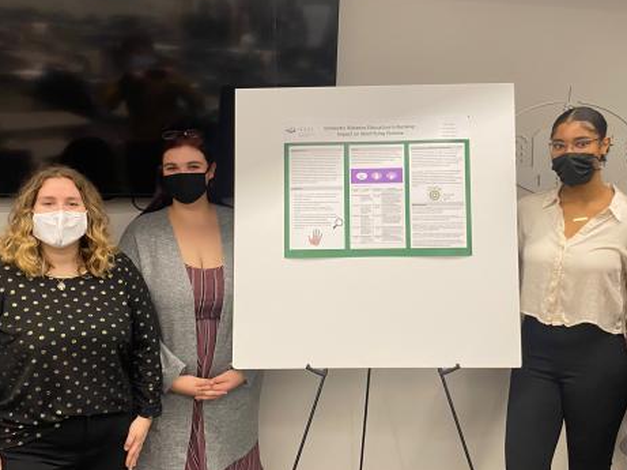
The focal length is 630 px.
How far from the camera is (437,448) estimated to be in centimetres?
269

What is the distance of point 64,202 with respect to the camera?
1.76 metres

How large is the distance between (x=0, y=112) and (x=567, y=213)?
189 centimetres

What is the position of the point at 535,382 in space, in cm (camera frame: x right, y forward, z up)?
(72, 201, -48)

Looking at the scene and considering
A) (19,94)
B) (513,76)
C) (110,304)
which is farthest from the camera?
(513,76)

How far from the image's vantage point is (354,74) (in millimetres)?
2452

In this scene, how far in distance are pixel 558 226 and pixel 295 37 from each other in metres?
1.12

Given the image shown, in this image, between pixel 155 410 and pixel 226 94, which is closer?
pixel 155 410

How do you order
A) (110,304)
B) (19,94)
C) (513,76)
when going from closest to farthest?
(110,304) → (19,94) → (513,76)

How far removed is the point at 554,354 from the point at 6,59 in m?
2.00

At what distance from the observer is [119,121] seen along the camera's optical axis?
220 cm

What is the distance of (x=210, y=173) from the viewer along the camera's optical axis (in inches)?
80.7

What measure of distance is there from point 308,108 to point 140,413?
102cm

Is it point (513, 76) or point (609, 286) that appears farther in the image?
point (513, 76)

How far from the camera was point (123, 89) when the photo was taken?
2169mm

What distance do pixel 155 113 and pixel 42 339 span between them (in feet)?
3.01

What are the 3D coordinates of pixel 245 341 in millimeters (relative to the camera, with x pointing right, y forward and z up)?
(-202, 1888, -318)

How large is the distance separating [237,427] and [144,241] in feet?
2.18

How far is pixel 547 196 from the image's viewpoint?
2080mm

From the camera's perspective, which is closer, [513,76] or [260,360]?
[260,360]

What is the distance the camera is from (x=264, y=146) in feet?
6.25

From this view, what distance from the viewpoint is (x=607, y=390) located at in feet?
6.32

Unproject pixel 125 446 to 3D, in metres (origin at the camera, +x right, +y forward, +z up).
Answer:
(-0.53, 1.80, -0.60)
